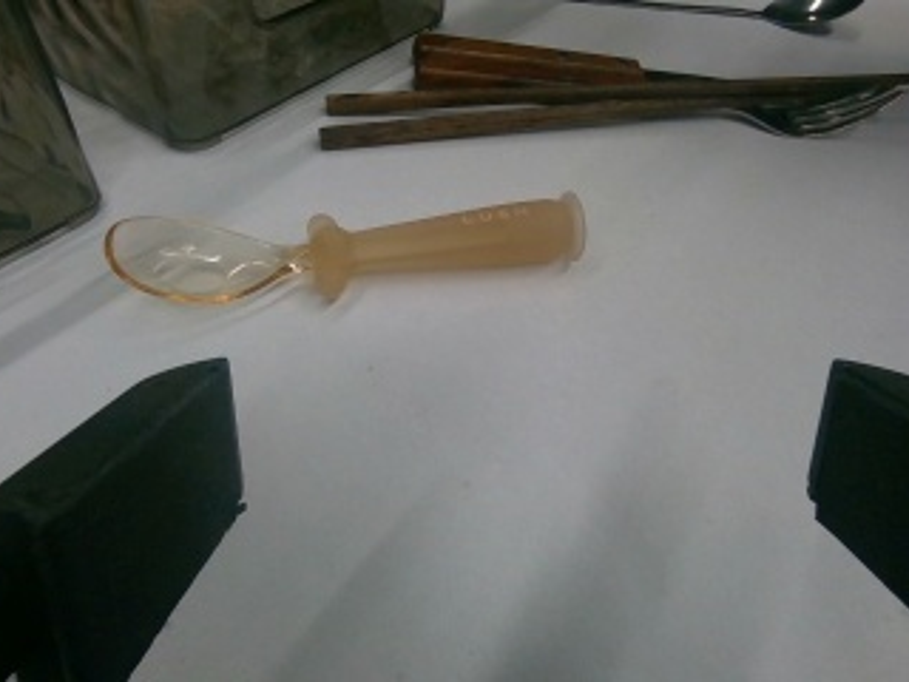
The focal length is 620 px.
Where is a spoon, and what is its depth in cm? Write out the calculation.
Position in the image: (186, 262)
Edge pixels: (112, 265), (583, 240)
Size in the image = √((583 − 112)² + (265 − 240)²) = 472 px
Actual size ≈ 13.8 cm
Depth = focal length × actual size ÷ size in the image = 620 × 13.8 ÷ 472 = 18.1 cm
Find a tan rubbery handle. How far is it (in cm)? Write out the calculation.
Position in the image: (529, 234)
Edge pixels: (310, 259), (582, 235)
Size in the image = √((582 − 310)² + (259 − 235)²) = 273 px
Actual size ≈ 8.2 cm
Depth = focal length × actual size ÷ size in the image = 620 × 8.2 ÷ 273 = 18.6 cm
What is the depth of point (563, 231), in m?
0.187
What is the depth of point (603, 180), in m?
0.227
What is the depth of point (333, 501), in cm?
13.7
